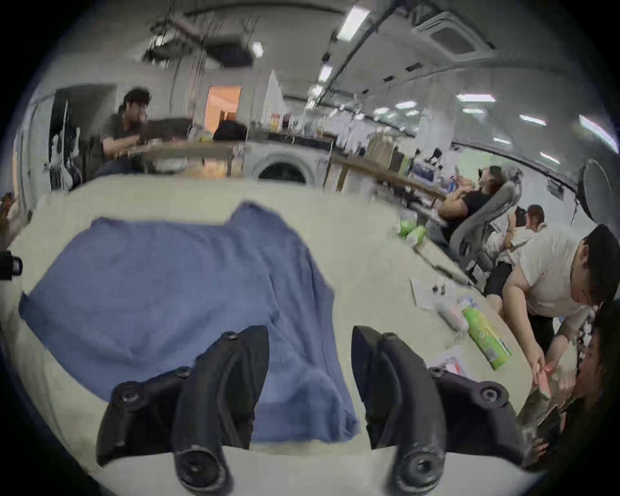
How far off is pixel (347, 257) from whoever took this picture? Somewhere near 16 in.
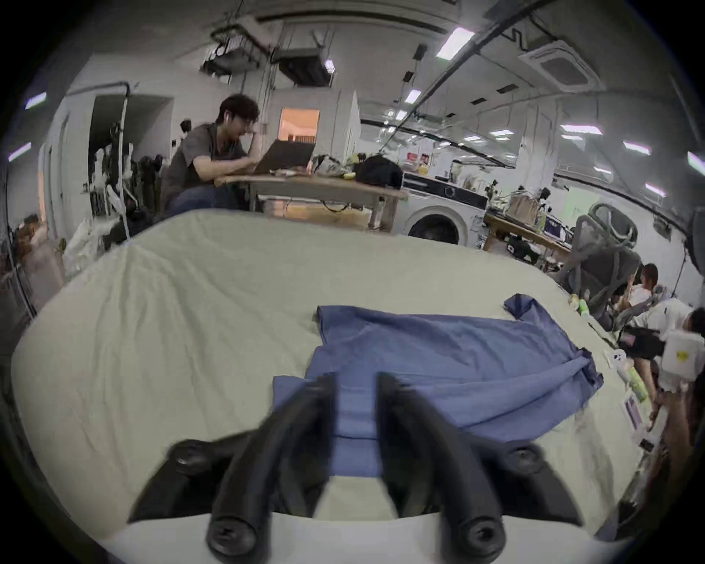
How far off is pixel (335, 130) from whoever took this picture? Somewhere near 185 in.
